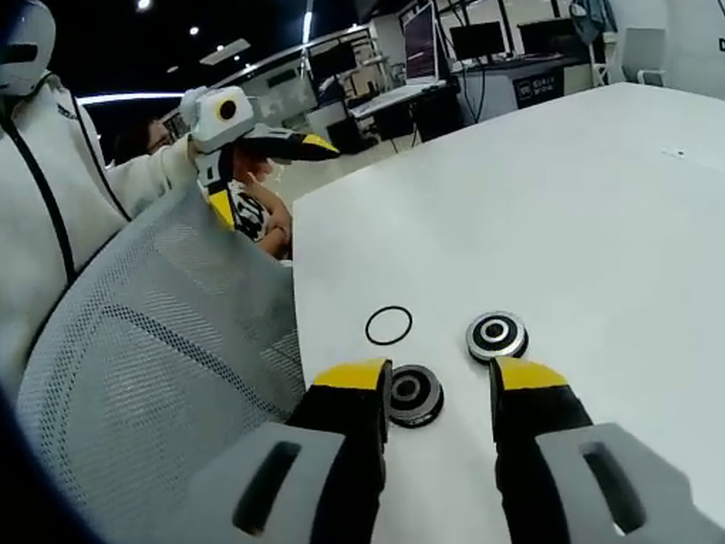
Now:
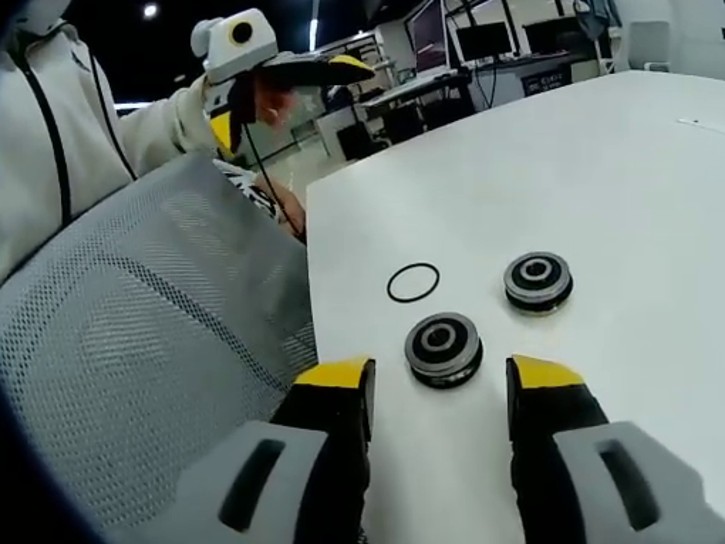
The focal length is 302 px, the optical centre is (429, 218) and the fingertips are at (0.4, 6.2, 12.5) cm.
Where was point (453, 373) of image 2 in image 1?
[420, 417]
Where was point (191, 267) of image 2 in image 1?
[186, 308]
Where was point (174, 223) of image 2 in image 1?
[167, 266]
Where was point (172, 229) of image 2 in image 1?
[166, 272]
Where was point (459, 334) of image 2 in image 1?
[423, 384]
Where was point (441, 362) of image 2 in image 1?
[409, 410]
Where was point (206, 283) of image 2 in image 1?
[202, 321]
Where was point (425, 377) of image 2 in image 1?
[397, 420]
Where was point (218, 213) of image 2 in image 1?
[206, 247]
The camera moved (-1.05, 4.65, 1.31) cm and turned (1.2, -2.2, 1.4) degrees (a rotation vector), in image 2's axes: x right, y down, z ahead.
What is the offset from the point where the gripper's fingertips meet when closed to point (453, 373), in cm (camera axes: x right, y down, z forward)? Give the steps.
In image 1: (420, 417)
Lens distortion: too large to triangulate
Depth by eye ≈ 13.9 cm
Right of the camera ≈ 1.2 cm
Down from the camera ≈ 7.9 cm
From the fingertips = (right, down, depth) − fingertips = (1.2, 7.9, 13.9) − (0.4, 6.2, 12.5) = (0.8, 1.7, 1.4) cm
Between the fingers? maybe
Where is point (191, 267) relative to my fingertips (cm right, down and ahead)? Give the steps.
In image 1: (186, 308)
Lens distortion: too large to triangulate
Depth by eye ≈ 17.4 cm
Right of the camera ≈ -18.1 cm
Down from the camera ≈ 3.7 cm
From the fingertips = (right, down, depth) − fingertips = (-18.1, 3.7, 17.4) − (0.4, 6.2, 12.5) = (-18.5, -2.5, 4.9) cm
Between the fingers? no
